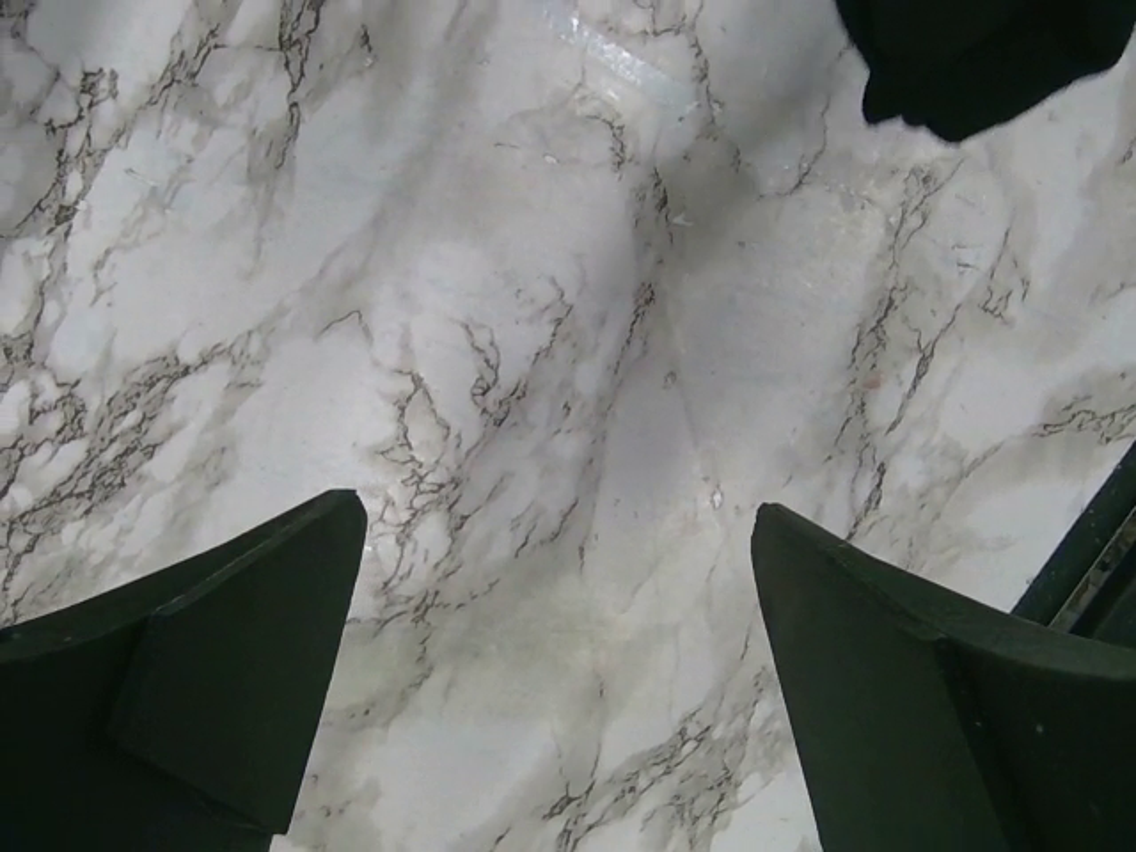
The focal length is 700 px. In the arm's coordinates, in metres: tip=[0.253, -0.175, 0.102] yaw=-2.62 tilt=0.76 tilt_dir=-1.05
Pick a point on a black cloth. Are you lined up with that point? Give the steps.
Black cloth: pixel (961, 66)
Where the gripper would land if lowered vertically: (556, 460)
Gap right in the image: about 0.070 m
Gap up in the image: about 0.081 m
Image right, in the arm's axes = (cos(yaw), sin(yaw)) = (cos(-2.62), sin(-2.62)) = (-0.867, -0.498)
Image up, in the arm's axes = (-sin(yaw), cos(yaw)) = (0.498, -0.867)
Move = gap right * image right + gap up * image up = 0.070 * (-0.867, -0.498) + 0.081 * (0.498, -0.867) = (-0.020, -0.105) m
New position = tip + move = (0.253, -0.175) + (-0.020, -0.105) = (0.233, -0.280) m
Distance to move = sqrt((-0.020)^2 + (-0.105)^2) = 0.107 m
Lined up (within 0.02 m)? 0.107 >= 0.02, so no
